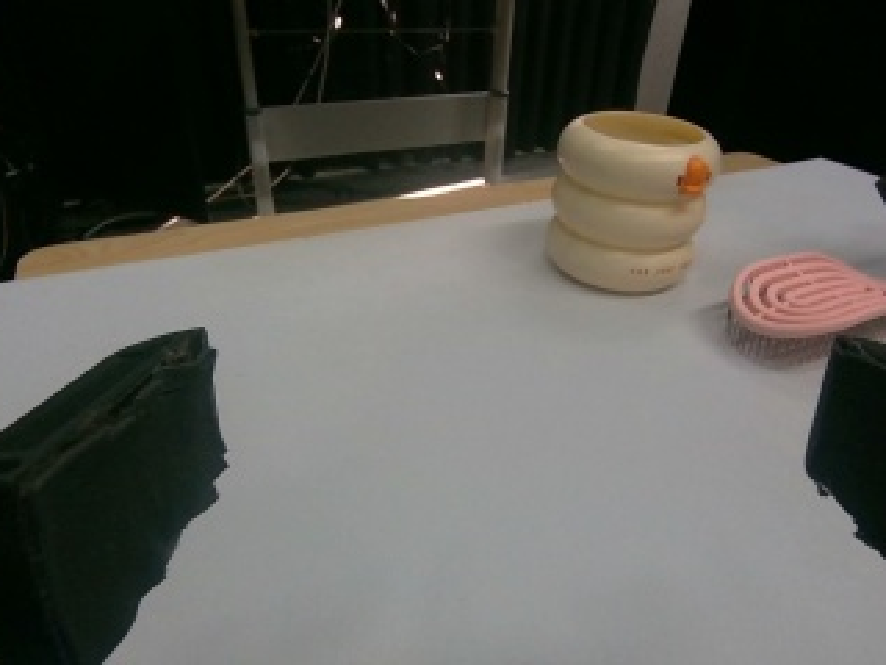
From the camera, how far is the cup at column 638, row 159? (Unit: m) roughly 0.353 meters
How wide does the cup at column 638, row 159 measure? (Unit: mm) roughly 98 millimeters
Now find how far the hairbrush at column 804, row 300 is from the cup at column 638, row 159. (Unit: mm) roughly 126 millimeters
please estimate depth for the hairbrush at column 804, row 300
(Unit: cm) roughly 34.7 centimeters
